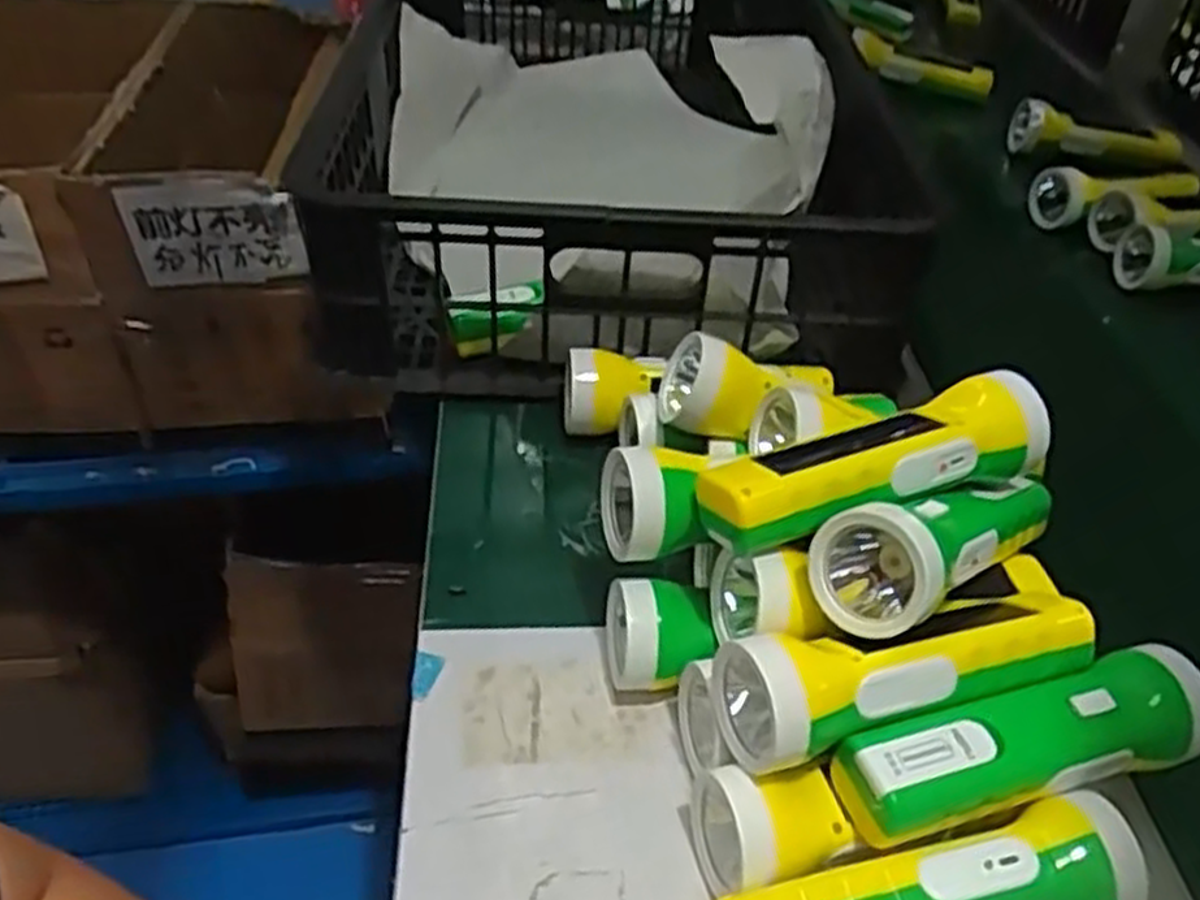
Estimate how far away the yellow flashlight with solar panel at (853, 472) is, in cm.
46.4
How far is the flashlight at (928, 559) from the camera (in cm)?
45.1
